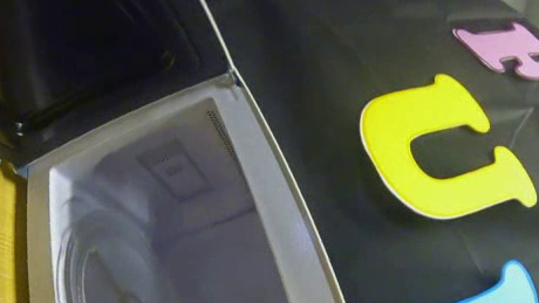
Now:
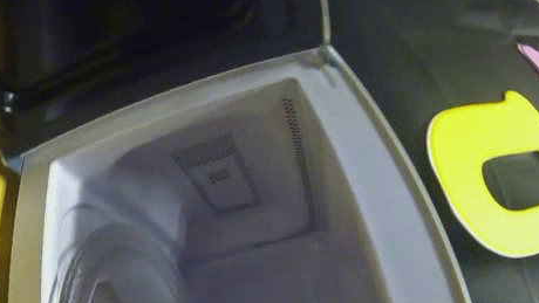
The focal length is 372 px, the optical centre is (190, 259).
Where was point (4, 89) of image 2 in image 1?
[13, 119]
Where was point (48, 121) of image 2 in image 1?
[45, 140]
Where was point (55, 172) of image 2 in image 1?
[52, 176]
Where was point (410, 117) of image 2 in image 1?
[343, 106]
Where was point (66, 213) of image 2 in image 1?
[62, 205]
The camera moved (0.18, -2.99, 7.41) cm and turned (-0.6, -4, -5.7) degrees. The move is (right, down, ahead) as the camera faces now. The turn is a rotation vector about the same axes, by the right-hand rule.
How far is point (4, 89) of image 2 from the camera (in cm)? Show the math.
In image 1: (13, 119)
Lens distortion: too large to triangulate
Estimated depth: about 19.9 cm
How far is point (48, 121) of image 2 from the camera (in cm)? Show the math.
In image 1: (45, 140)
Lens distortion: too large to triangulate
Estimated depth: about 21.7 cm
